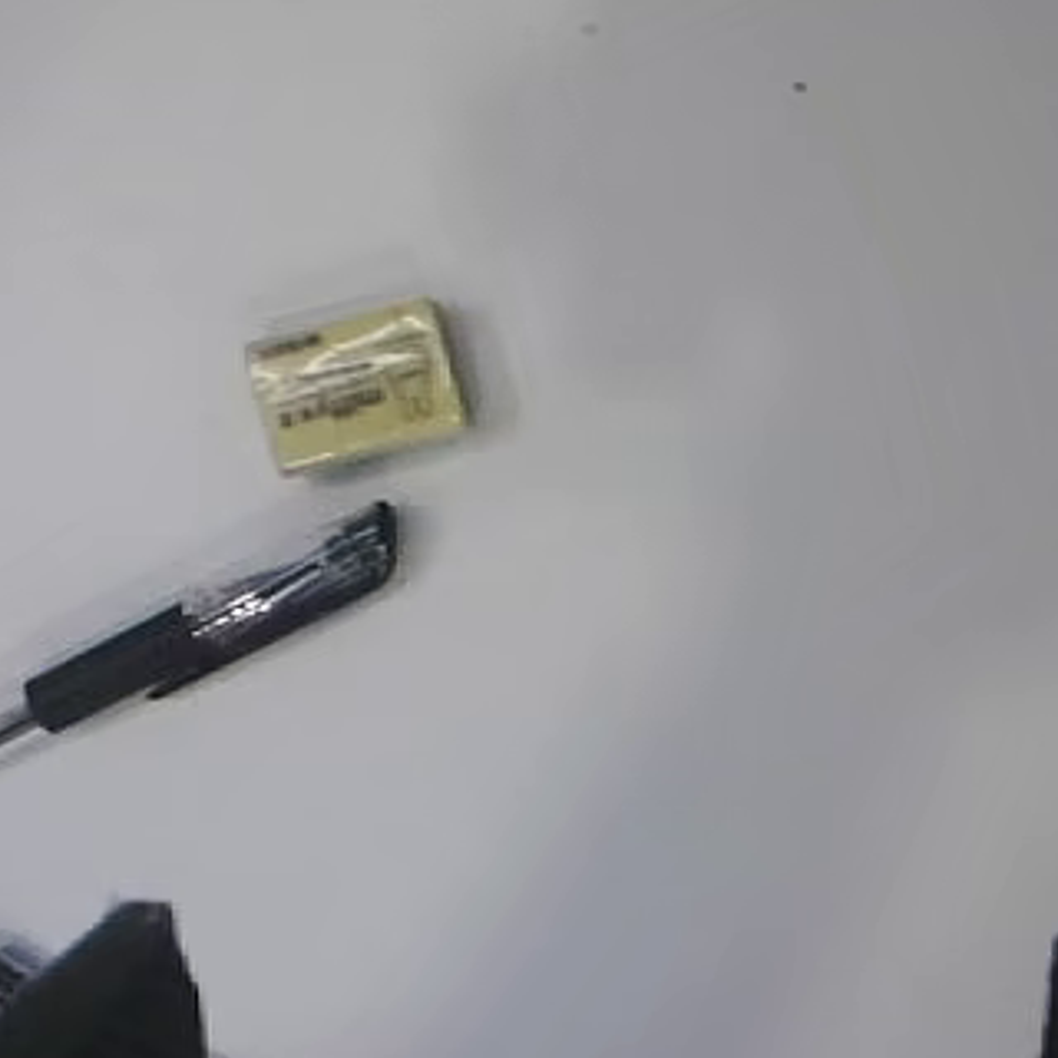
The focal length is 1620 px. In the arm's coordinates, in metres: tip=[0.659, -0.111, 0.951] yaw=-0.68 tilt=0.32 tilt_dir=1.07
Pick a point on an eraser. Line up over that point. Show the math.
Eraser: at (362, 388)
Going straight down, the gripper lands at: (650, 649)
Gap right in the picture ~ -0.046 m
Gap up in the picture ~ 0.044 m
Picture right, in the arm's axes = (cos(yaw), sin(yaw)) = (cos(-0.68), sin(-0.68)) = (0.778, -0.629)
Picture up, in the arm's axes = (-sin(yaw), cos(yaw)) = (0.629, 0.778)
Move = gap right * picture right + gap up * picture up = -0.046 * (0.778, -0.629) + 0.044 * (0.629, 0.778) = (-0.008, 0.063) m
Target = tip + move = (0.659, -0.111) + (-0.008, 0.063) = (0.651, -0.048) m
Distance to move = sqrt((-0.008)**2 + 0.063**2) = 0.064 m
Lined up before the move (within 0.02 m)? 0.064 >= 0.02, so no
